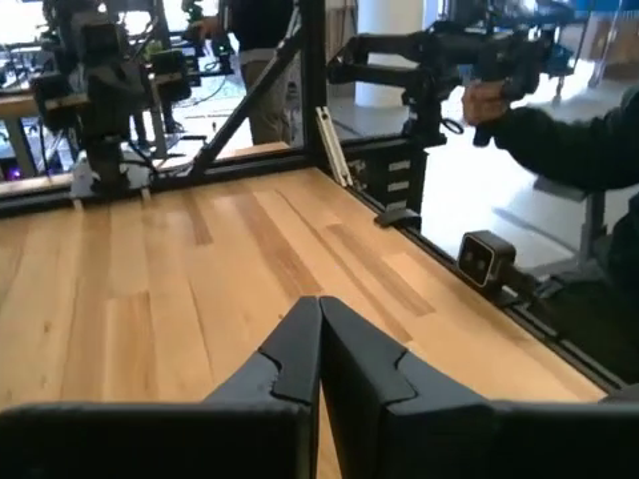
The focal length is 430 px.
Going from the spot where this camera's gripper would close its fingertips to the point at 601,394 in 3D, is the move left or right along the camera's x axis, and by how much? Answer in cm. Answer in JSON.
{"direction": "right", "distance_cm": 22.1}

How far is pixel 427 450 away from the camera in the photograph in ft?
0.15

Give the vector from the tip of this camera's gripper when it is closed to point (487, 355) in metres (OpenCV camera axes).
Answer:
(0.148, 0.084, 0.286)

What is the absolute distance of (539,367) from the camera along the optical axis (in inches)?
15.09

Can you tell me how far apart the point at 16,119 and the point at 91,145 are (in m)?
1.37

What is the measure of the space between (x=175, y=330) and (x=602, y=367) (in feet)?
1.27

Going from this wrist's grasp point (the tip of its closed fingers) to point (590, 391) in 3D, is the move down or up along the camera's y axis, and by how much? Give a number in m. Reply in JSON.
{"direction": "down", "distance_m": 0.101}

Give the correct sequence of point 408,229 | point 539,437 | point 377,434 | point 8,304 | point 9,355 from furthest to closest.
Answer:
point 408,229
point 8,304
point 9,355
point 377,434
point 539,437

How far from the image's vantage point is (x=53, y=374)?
14.58 inches

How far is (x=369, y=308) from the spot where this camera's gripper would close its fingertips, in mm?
353

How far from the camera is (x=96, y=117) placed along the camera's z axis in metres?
0.51

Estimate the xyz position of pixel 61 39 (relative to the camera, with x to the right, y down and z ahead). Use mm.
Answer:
(-321, -250, 508)

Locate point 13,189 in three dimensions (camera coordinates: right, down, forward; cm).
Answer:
(-54.8, -9.0, 72.1)

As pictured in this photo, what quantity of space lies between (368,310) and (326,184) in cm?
35.3

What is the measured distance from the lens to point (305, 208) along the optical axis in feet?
2.22

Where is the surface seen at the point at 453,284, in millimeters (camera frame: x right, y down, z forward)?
(147, 50, 492)

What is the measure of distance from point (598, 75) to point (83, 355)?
155.44 inches

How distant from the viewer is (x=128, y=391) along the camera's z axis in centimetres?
35.5

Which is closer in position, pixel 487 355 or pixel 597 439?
pixel 597 439

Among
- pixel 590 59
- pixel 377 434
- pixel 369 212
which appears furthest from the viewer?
pixel 590 59

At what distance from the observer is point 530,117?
0.70m

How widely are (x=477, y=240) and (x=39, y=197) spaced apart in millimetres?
685

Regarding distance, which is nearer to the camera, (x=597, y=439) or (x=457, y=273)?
(x=597, y=439)

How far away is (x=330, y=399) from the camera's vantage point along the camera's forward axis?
90 mm

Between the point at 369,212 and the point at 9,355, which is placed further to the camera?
the point at 369,212

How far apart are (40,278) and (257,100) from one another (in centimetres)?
44.1

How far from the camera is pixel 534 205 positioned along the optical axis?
8.506ft
